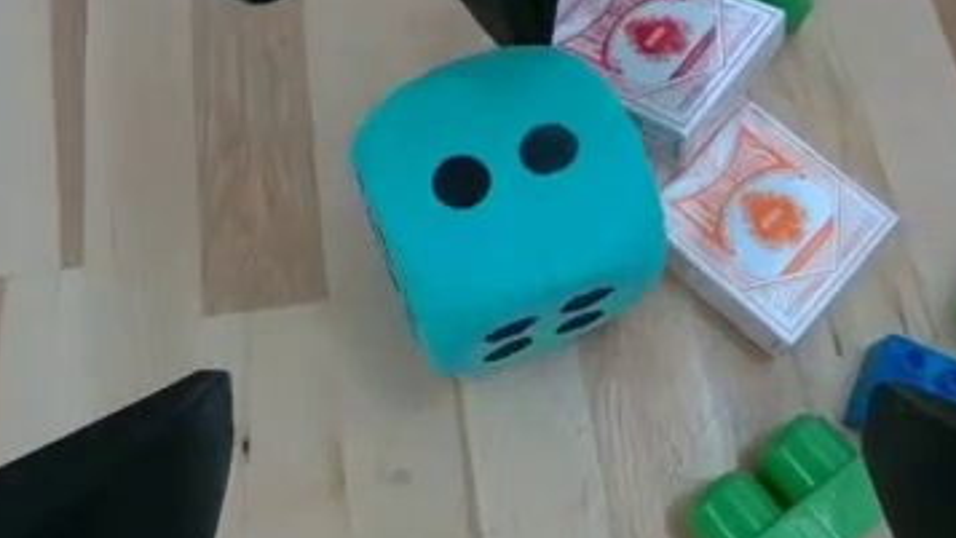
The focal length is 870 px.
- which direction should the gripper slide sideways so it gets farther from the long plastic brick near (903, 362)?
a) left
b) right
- a) left
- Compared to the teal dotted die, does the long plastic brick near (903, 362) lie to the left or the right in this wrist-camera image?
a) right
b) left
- a) right
